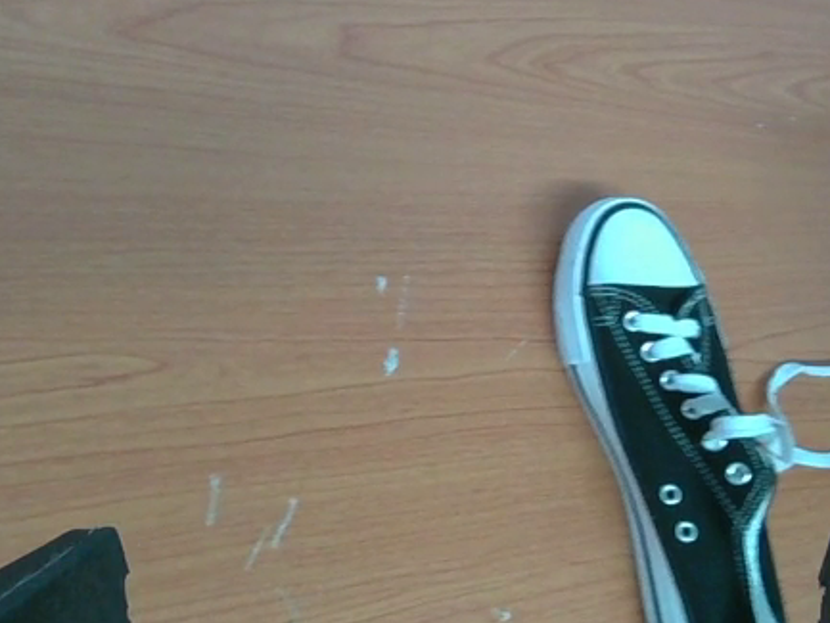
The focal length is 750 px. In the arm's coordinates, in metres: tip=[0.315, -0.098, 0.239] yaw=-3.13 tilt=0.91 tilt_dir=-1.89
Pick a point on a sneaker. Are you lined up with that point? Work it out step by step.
Sneaker: at (694, 462)
Where the gripper would land if lowered straight down: (246, 610)
Offset right in the picture ~ 0.189 m
Offset up in the picture ~ 0.063 m
Picture right, in the arm's axes = (cos(yaw), sin(yaw)) = (cos(-3.13), sin(-3.13)) = (-1.000, -0.012)
Picture up, in the arm's axes = (-sin(yaw), cos(yaw)) = (0.012, -1.000)
Move = offset right * picture right + offset up * picture up = 0.189 * (-1.000, -0.012) + 0.063 * (0.012, -1.000) = (-0.188, -0.065) m
Goal = tip + move = (0.315, -0.098) + (-0.188, -0.065) = (0.127, -0.163) m
Distance to move = sqrt((-0.188)**2 + (-0.065)**2) = 0.199 m
Lined up (within 0.02 m)? 0.199 >= 0.02, so no
